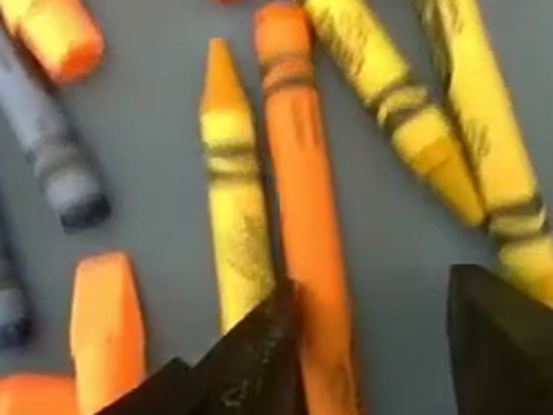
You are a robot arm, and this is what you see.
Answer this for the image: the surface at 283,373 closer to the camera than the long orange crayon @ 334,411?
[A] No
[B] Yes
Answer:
B
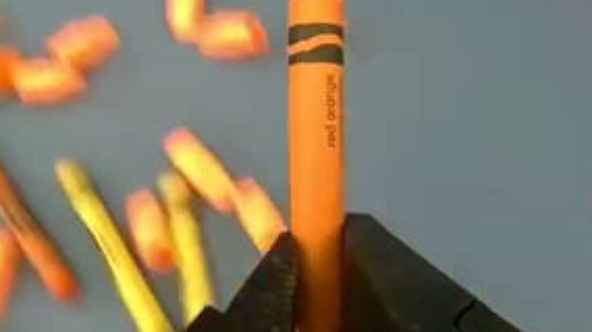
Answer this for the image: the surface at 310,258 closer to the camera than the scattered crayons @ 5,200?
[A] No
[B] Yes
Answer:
B
